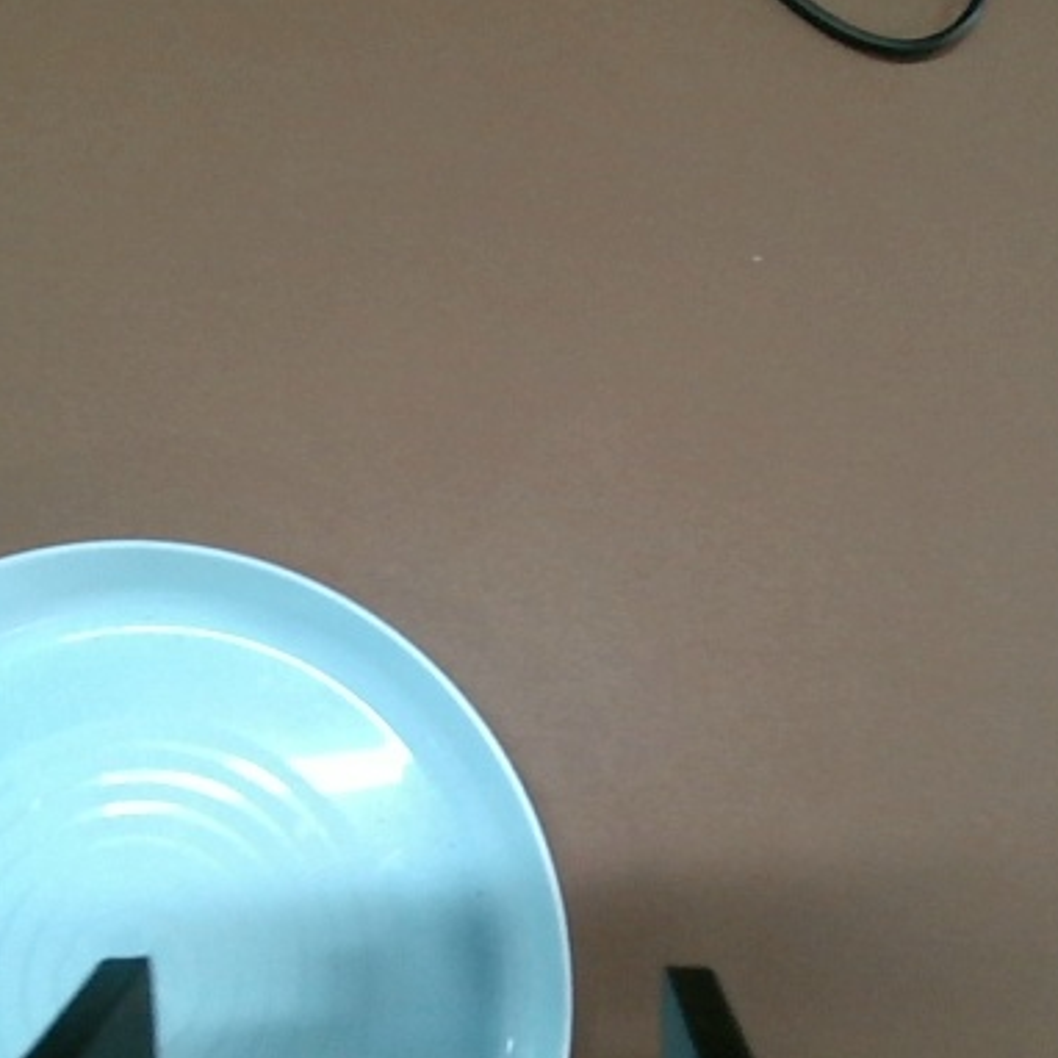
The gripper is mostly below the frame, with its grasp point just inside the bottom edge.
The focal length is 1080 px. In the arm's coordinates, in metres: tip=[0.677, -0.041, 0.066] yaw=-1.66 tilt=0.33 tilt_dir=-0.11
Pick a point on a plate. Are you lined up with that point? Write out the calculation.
Plate: at (92, 893)
Spot straight below the gripper: (432, 966)
Gap right in the image ≈ -0.072 m
Gap up in the image ≈ 0.017 m
Image right, in the arm's axes = (cos(yaw), sin(yaw)) = (cos(-1.66), sin(-1.66)) = (-0.089, -0.996)
Image up, in the arm's axes = (-sin(yaw), cos(yaw)) = (0.996, -0.089)
Move = gap right · image right + gap up · image up = -0.072 · (-0.089, -0.996) + 0.017 · (0.996, -0.089) = (0.023, 0.070) m
Target = tip + move = (0.677, -0.041) + (0.023, 0.070) = (0.700, 0.029) m
Distance to move = √(0.023² + 0.070²) = 0.074 m
Lined up (within 0.02 m)? 0.074 ≥ 0.02, so no
